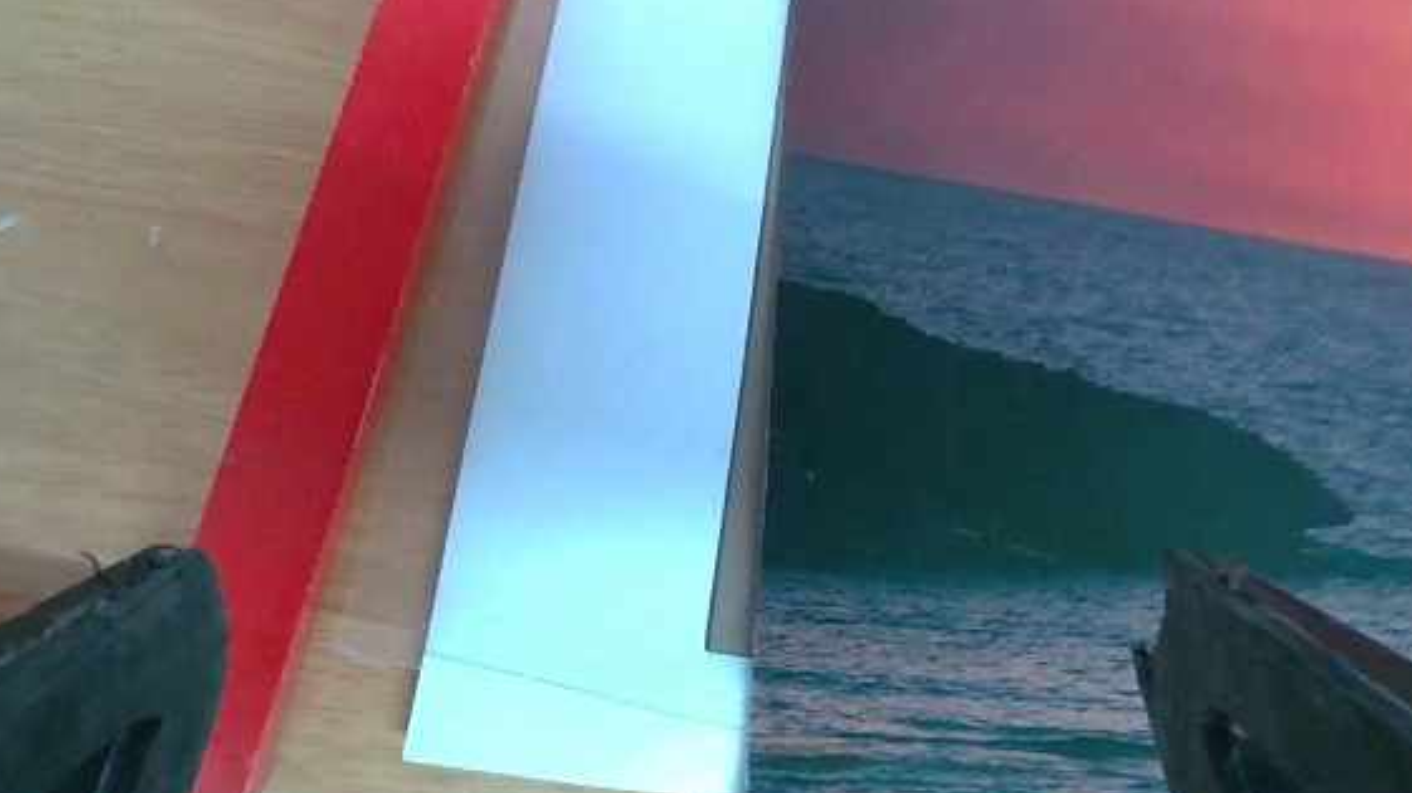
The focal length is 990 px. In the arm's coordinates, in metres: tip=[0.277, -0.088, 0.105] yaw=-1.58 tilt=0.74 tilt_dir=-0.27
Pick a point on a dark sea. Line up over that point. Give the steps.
Dark sea: at (950, 718)
Going straight down, the gripper lands at: (570, 567)
Error right in the picture ≈ 0.075 m
Error up in the picture ≈ -0.027 m
Picture right, in the arm's axes = (cos(yaw), sin(yaw)) = (cos(-1.58), sin(-1.58)) = (-0.009, -1.000)
Picture up, in the arm's axes = (-sin(yaw), cos(yaw)) = (1.000, -0.009)
Move = error right × picture right + error up × picture up = 0.075 × (-0.009, -1.000) + (-0.027) × (1.000, -0.009) = (-0.028, -0.075) m
Target = tip + move = (0.277, -0.088) + (-0.028, -0.075) = (0.249, -0.163) m
Distance to move = √((-0.028)² + (-0.075)²) = 0.080 m
Lined up already (within 0.02 m)? 0.080 ≥ 0.02, so no
